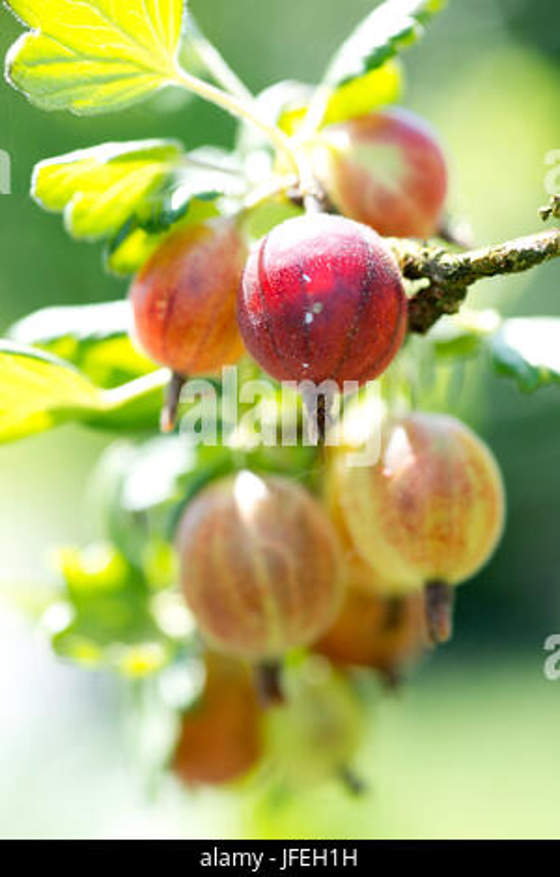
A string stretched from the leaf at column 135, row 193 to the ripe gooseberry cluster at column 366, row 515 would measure 4.1cm.
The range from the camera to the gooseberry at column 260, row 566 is 18.0cm.
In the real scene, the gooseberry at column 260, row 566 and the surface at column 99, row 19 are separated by 6.1cm, point to point.
